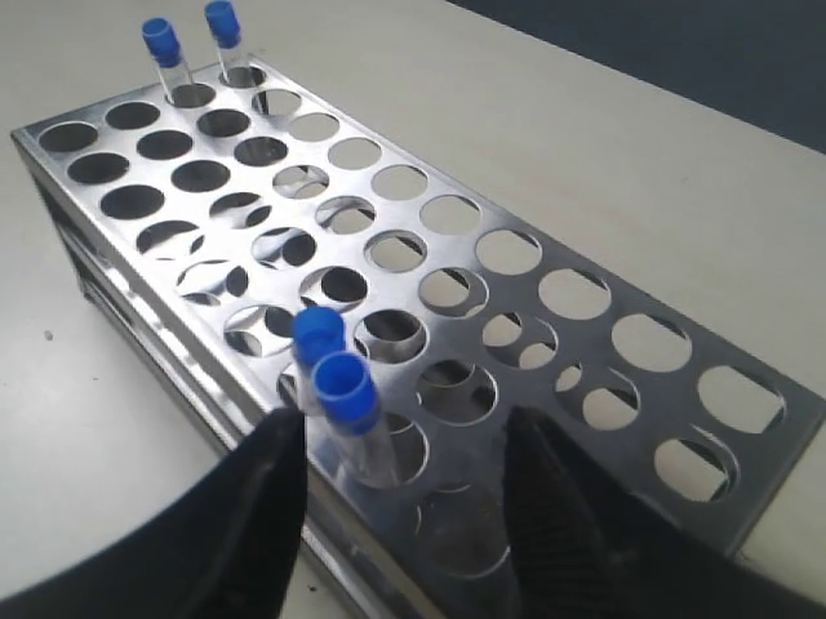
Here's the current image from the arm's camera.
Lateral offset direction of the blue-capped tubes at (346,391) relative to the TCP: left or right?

left

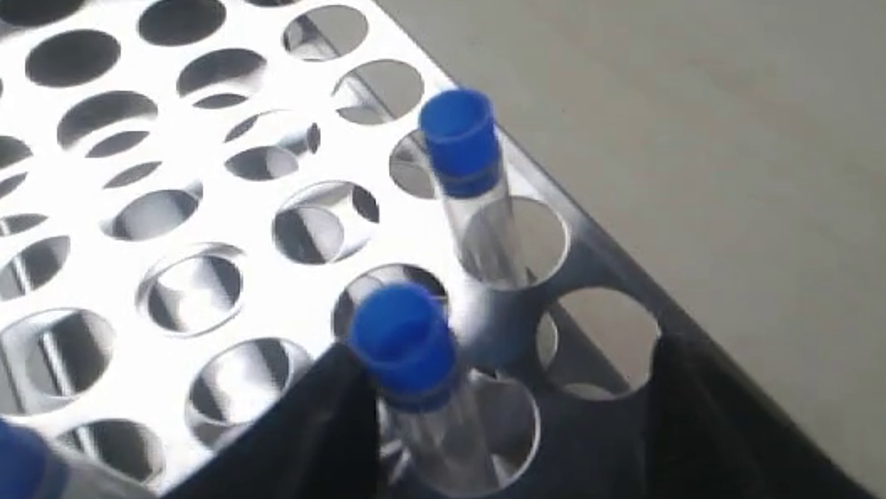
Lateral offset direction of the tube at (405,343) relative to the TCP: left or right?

left

